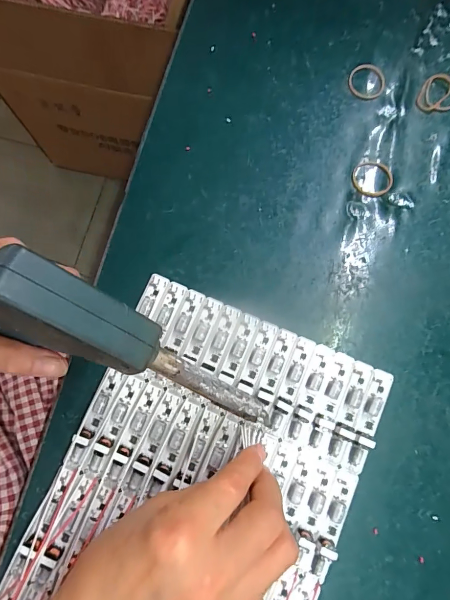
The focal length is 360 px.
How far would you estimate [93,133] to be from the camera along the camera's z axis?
888mm

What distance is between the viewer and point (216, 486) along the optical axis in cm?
19.3

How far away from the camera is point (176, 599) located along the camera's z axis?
0.16 metres

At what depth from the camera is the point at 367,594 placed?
237 mm

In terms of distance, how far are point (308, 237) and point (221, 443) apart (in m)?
0.17

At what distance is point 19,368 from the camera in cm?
20.4

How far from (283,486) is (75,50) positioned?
0.77 m

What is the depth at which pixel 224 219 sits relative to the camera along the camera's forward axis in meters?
0.29

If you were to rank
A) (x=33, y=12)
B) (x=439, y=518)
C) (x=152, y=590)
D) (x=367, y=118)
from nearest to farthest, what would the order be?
(x=152, y=590)
(x=439, y=518)
(x=367, y=118)
(x=33, y=12)

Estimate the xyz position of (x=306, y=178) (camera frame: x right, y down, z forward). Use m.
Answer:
(0.066, -0.098, 0.300)

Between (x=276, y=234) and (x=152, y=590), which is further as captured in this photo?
(x=276, y=234)

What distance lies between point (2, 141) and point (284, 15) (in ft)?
3.73

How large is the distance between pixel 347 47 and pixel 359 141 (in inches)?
3.60

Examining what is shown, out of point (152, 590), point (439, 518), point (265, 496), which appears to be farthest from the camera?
point (439, 518)

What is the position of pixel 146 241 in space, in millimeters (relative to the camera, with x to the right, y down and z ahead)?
(-61, -45, 285)

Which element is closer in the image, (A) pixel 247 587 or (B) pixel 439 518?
(A) pixel 247 587

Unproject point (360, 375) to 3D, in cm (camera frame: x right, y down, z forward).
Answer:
(9.9, 5.5, 26.5)

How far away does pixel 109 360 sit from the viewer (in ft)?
0.59

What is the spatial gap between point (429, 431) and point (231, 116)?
288 mm

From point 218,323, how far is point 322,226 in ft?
0.37

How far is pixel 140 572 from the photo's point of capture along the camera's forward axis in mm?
165

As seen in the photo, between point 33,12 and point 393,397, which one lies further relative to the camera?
point 33,12

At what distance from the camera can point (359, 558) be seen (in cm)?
24.2
